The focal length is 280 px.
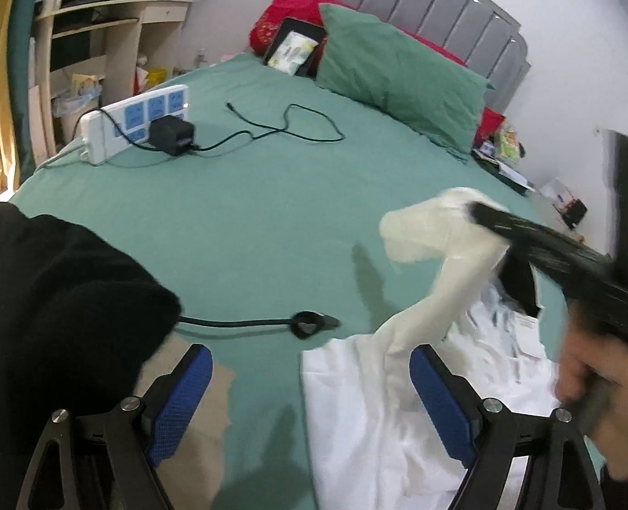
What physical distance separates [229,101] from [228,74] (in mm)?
255

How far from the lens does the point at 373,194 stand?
0.437 m

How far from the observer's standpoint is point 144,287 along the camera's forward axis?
12.6 centimetres

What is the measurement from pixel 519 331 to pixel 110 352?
0.456 meters

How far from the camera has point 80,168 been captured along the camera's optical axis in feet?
0.853

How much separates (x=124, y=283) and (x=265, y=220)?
0.204 m

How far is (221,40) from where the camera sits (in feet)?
3.956

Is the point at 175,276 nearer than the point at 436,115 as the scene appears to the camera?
Yes

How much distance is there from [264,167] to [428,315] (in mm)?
296

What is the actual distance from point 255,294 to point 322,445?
0.458 ft

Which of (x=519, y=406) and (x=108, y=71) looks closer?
(x=519, y=406)

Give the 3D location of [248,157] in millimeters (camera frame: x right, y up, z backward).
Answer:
(-96, 143, -387)

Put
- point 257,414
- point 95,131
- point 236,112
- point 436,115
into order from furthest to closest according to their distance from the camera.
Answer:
point 436,115 > point 236,112 > point 95,131 > point 257,414

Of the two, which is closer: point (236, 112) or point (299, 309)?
point (299, 309)

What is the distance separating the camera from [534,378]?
10.67 inches

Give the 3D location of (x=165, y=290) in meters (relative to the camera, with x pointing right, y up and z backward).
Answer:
(-0.082, -0.019, -0.138)

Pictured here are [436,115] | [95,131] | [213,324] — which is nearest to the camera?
[213,324]

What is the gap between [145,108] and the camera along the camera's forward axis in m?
0.299

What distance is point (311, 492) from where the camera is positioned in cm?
14.6

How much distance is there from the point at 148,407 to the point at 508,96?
6.513 feet

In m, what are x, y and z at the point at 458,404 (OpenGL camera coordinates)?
(0.045, -0.045, -0.069)

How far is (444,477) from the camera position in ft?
0.518

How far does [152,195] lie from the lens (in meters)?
0.276
